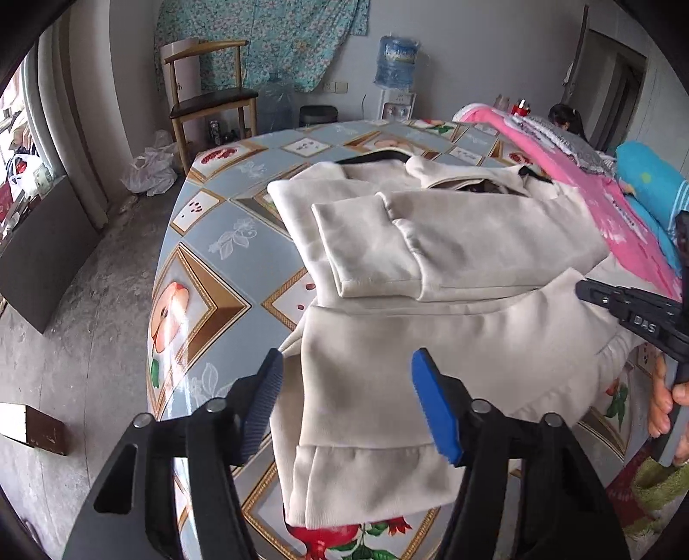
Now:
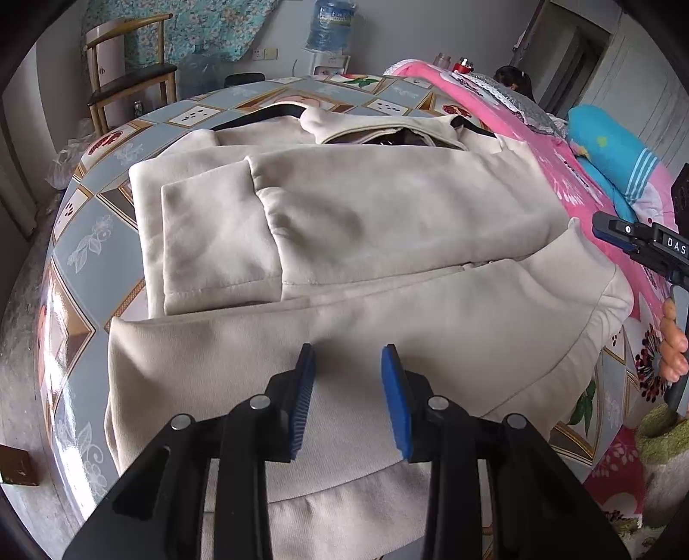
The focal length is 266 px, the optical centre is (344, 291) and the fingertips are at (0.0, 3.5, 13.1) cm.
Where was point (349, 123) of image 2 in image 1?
[446, 173]
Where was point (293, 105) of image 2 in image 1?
[399, 152]
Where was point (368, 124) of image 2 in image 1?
[460, 175]
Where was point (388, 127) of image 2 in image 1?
[475, 178]
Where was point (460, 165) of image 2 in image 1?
[526, 210]
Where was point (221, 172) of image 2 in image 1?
[362, 201]
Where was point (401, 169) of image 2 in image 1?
[485, 213]
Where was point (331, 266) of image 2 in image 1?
[452, 276]
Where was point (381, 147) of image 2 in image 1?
[471, 194]
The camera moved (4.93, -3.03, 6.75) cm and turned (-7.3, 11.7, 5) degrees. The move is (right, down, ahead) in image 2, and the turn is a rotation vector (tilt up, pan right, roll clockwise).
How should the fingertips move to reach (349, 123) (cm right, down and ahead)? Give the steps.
Same point in image 1: (446, 173)
Lens distortion: too large to triangulate
Estimated depth ~ 22.9 cm
Right of the camera ~ 0.5 cm
Down from the camera ~ -16.9 cm
From the fingertips = (right, down, depth) - fingertips = (0.5, -16.9, 22.9) - (0.0, 3.5, 13.1) = (0.5, -20.4, 9.8) cm
Is that point where the fingertips would close? no
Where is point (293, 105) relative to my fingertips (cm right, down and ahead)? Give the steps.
Same point in image 1: (399, 152)
Lens distortion: too large to triangulate
Estimated depth ~ 23.7 cm
Right of the camera ~ -5.7 cm
Down from the camera ~ -20.4 cm
From the fingertips = (right, down, depth) - fingertips = (-5.7, -20.4, 23.7) - (0.0, 3.5, 13.1) = (-5.7, -23.9, 10.6) cm
Is that point where the fingertips would close? no
